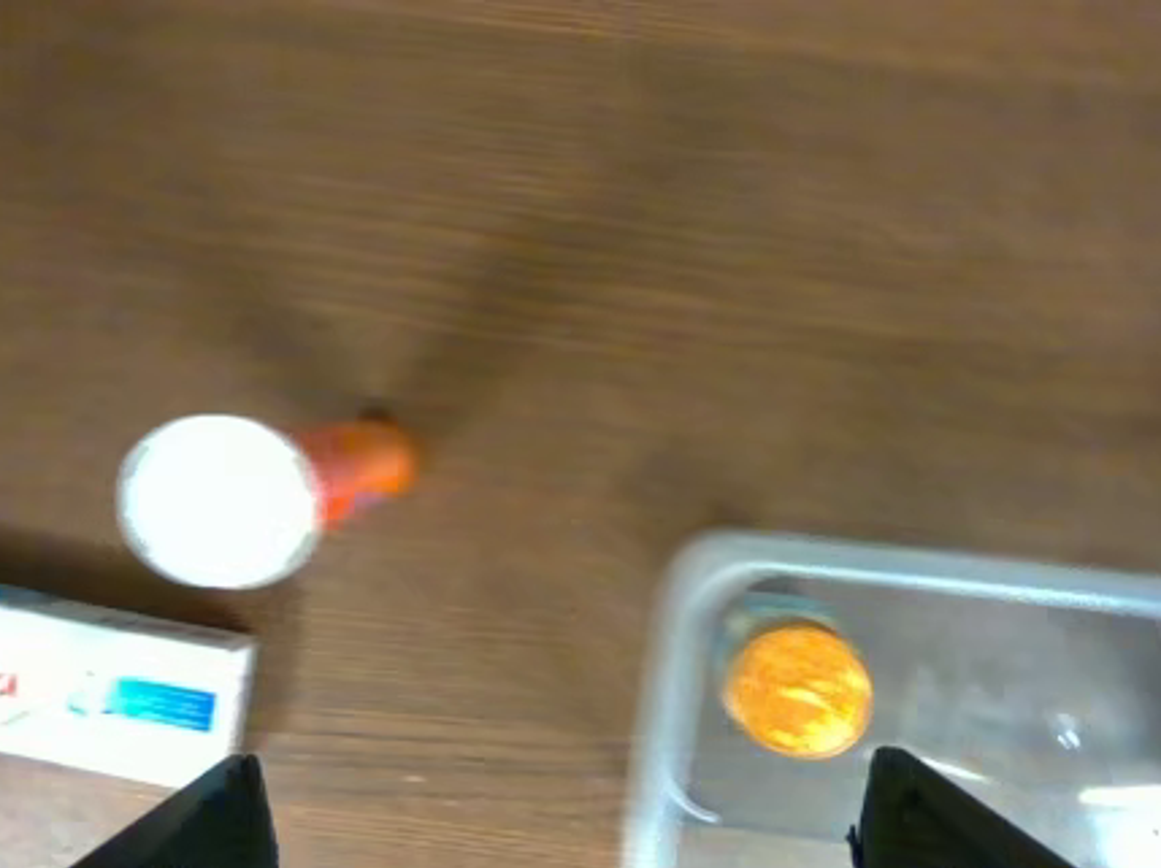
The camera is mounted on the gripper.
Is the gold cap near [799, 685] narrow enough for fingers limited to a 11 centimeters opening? yep
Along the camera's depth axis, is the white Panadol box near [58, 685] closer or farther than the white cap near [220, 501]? farther
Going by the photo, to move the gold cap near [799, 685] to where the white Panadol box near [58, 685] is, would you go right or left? left
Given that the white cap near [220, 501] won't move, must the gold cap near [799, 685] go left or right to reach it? left
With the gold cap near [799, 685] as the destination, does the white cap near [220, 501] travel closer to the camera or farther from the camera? farther
